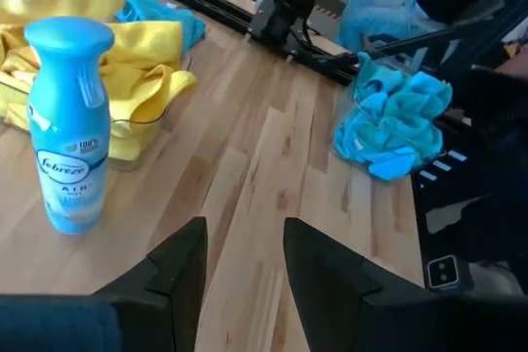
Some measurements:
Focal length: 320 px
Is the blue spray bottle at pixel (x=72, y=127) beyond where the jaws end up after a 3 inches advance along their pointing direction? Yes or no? yes
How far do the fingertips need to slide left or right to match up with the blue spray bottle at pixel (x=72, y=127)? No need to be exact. 4 inches to the left
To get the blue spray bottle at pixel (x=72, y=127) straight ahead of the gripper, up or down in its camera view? up
